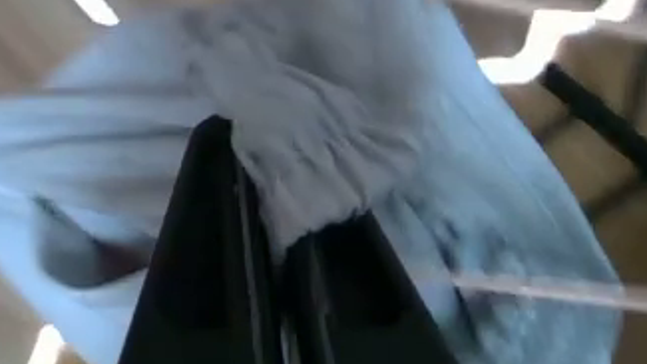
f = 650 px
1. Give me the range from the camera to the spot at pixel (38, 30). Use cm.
80.4 centimeters
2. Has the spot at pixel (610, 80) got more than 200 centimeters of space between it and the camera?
nope
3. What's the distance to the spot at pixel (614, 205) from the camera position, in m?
1.287 meters
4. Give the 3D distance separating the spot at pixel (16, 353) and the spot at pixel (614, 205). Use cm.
121.4 centimeters
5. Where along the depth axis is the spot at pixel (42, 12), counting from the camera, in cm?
78.0 centimeters
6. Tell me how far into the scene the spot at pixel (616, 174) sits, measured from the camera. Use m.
1.311 meters
